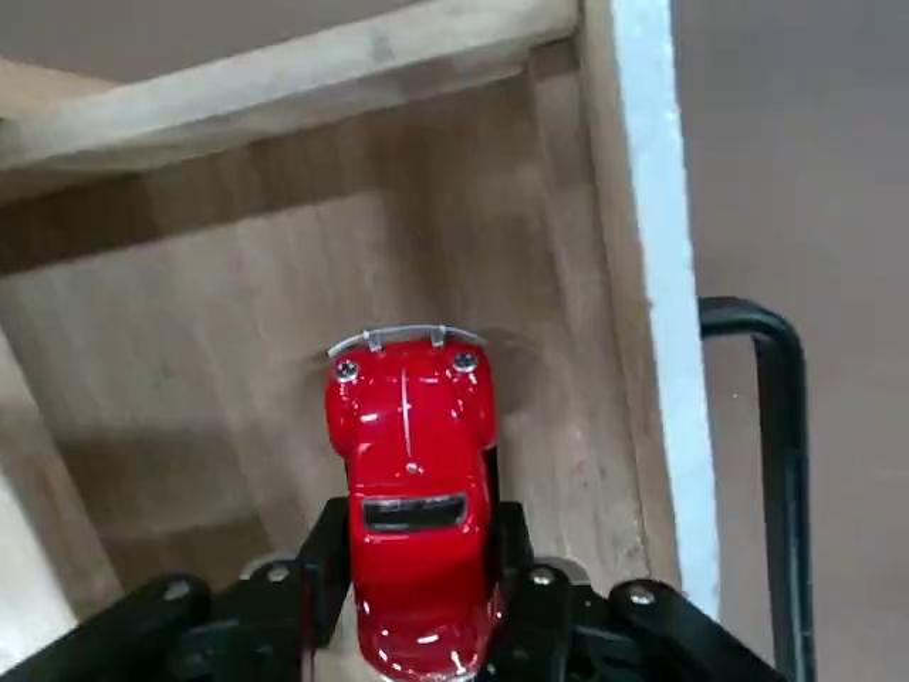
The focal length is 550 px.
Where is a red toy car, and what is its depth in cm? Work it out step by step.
Pixel: (408, 404)
Endpoints: (350, 508), (490, 498)
Size in pixels = sqrt((490 - 350)^2 + (508 - 498)^2) = 140 px
Actual size ≈ 3.2 cm
Depth = focal length * actual size / size in pixels = 550 * 3.2 / 140 = 12.6 cm
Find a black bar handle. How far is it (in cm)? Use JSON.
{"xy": [725, 316], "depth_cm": 12.9}
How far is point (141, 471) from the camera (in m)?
0.18
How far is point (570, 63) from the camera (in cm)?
12.1
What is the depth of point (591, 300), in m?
0.15
